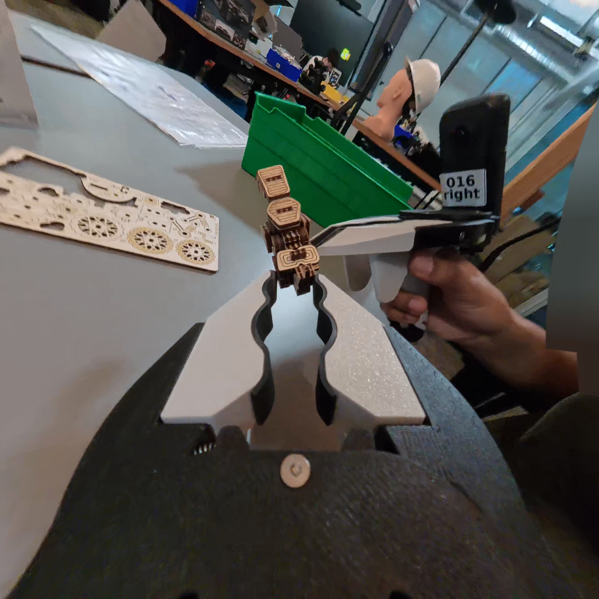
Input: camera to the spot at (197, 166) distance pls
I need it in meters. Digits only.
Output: 0.345
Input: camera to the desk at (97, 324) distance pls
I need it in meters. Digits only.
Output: 0.154
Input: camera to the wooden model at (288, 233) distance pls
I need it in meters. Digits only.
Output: 0.145
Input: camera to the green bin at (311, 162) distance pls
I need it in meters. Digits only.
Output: 0.367
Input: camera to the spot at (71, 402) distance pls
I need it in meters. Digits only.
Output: 0.125
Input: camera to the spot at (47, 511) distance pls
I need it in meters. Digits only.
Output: 0.100
